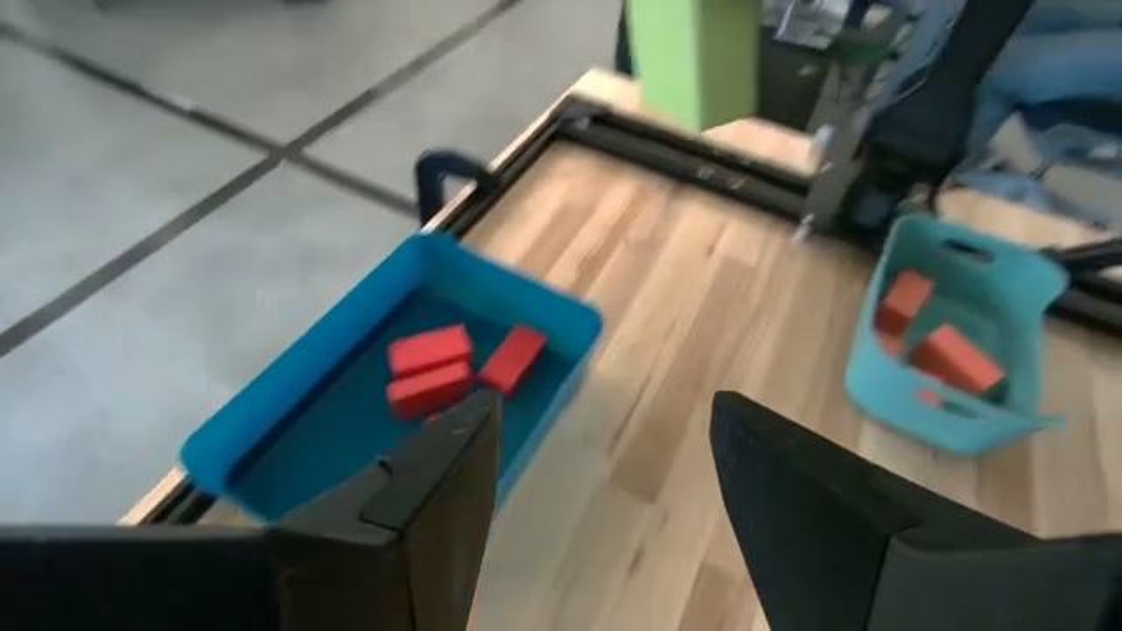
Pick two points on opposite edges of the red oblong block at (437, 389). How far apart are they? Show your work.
Physical span ≈ 6.2 cm
Edge pixels: (389, 404), (470, 380)
Span in pixels = √((470 - 389)² + (404 - 380)²) = 84 px
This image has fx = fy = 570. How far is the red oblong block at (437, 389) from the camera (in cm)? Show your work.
Depth = focal length × physical span / span in pixels = 570 × 6.2 / 84 = 42.1 cm
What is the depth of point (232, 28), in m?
2.564
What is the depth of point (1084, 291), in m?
0.568
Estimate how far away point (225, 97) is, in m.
2.221
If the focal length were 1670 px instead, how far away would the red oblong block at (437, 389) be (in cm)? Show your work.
Depth = focal length × physical span / span in pixels = 1670 × 6.2 / 84 = 123.3 cm
